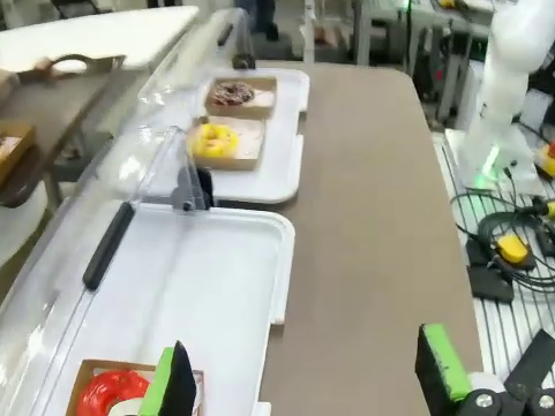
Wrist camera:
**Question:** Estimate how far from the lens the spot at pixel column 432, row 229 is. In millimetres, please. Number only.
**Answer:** 612

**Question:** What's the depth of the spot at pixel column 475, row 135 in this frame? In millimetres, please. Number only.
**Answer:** 903

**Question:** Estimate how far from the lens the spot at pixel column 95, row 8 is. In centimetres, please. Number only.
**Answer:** 299

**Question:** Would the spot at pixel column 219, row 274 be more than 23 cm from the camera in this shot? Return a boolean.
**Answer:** True

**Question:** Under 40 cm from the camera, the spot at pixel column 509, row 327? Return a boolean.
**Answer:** False

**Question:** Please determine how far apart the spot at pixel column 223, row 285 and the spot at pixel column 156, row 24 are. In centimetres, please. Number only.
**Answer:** 120

